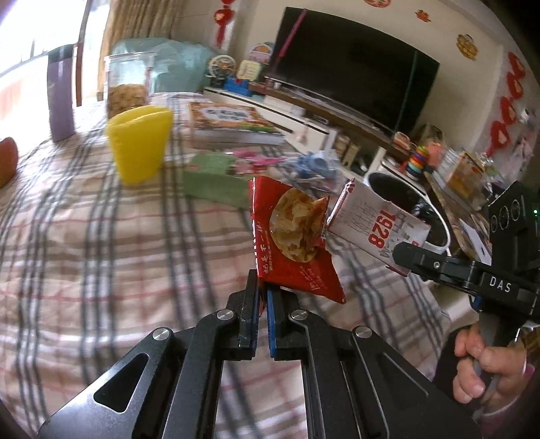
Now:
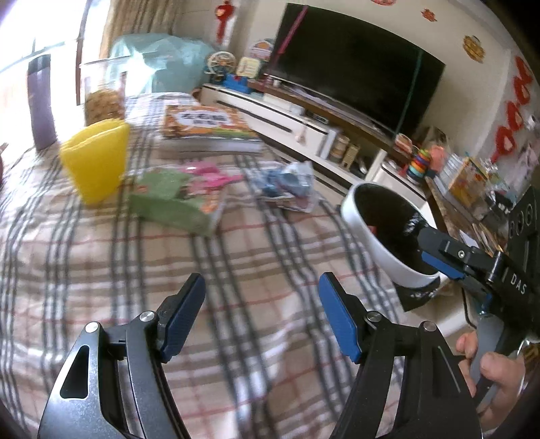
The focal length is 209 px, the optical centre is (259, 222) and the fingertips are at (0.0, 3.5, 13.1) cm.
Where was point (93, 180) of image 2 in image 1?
[137, 159]
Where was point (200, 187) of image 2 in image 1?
[247, 167]
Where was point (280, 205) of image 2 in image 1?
[313, 185]
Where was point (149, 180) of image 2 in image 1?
[198, 160]
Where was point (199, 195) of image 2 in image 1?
[247, 174]
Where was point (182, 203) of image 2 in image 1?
[237, 178]
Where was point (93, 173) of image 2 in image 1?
[140, 151]
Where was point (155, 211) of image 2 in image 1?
[206, 188]
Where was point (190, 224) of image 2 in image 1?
[240, 199]
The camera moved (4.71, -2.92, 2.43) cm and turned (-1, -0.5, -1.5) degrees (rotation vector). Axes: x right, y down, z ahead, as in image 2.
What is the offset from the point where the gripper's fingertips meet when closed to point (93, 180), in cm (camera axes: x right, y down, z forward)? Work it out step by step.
Match in image 1: (137, 159)
Lens distortion: too large to triangulate
Depth by eye ≈ 15.8 cm
Right of the camera ≈ -16.9 cm
Down from the camera ≈ -4.3 cm
From the fingertips = (right, down, depth) - fingertips = (-16.9, -4.3, 15.8) - (0.0, 3.5, 13.1) = (-16.9, -7.8, 2.7) cm
Between the fingers? no
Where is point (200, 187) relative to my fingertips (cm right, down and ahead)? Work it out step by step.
Match in image 1: (247, 167)
Lens distortion: small
Corrected for the turn = (247, 167) rotated by (1, 0.5, 1.5) degrees = (250, 163)
Shift in x = 250 - 200 = 50 px
Pixels from centre = 250 - 259 = -9 px
Depth = (focal length * move right - pixels from centre * move ahead) / shift = (209 * 4.71 - (-9) * 2.43) / 50 = (984.39 - (-21.87)) / 50 = 1006.26 / 50 = 20.1 cm
Right of the camera ≈ -5.9 cm
Down from the camera ≈ -3.5 cm
From the fingertips = (right, down, depth) - fingertips = (-5.9, -3.5, 20.1) - (0.0, 3.5, 13.1) = (-5.9, -7.0, 7.0) cm
Between the fingers? no
